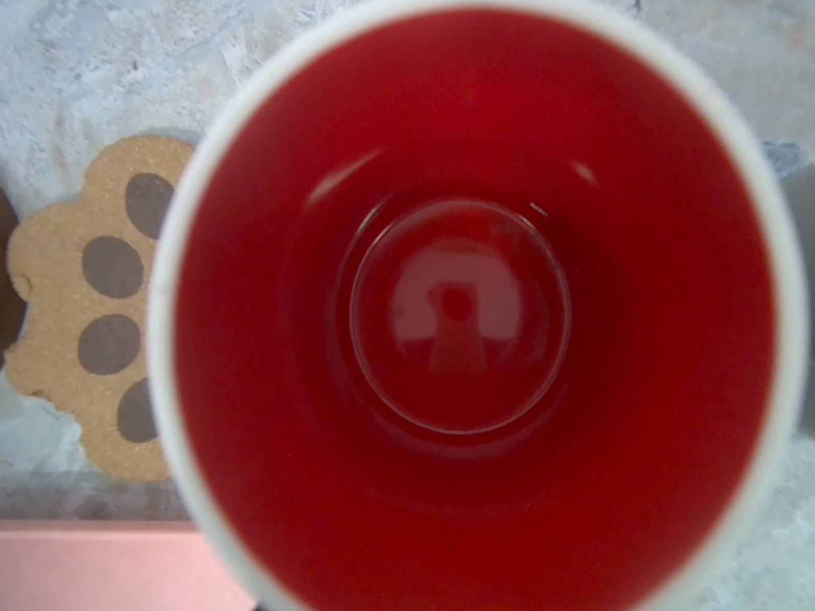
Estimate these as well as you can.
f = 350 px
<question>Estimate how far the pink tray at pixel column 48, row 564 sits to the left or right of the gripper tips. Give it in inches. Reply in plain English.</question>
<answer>The sideways correction needed to align the end effector with the pink tray at pixel column 48, row 564 is 6.0 in to the left.</answer>
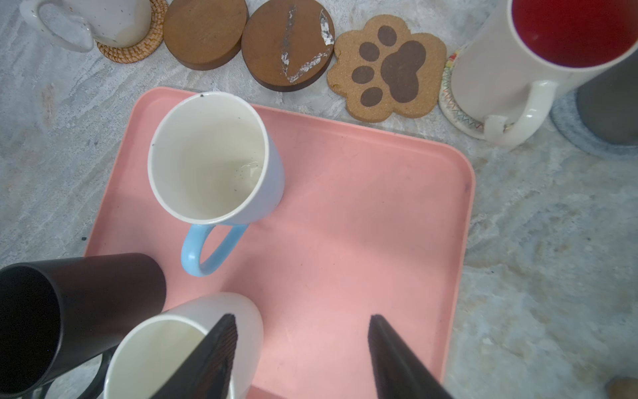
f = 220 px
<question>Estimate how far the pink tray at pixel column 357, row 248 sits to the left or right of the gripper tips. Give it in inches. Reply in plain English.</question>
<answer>The sideways correction needed to align the end effector with the pink tray at pixel column 357, row 248 is 2.1 in to the right.</answer>
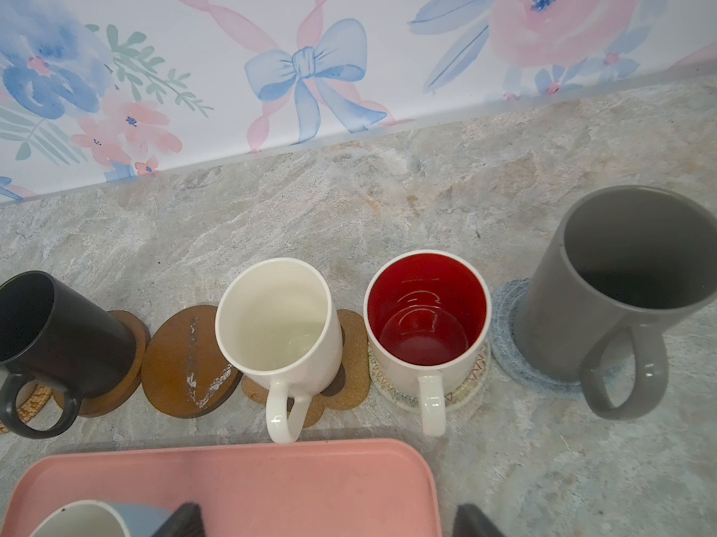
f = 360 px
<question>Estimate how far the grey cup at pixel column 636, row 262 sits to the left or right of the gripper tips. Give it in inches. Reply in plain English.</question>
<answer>The sideways correction needed to align the end effector with the grey cup at pixel column 636, row 262 is 8.0 in to the right.</answer>
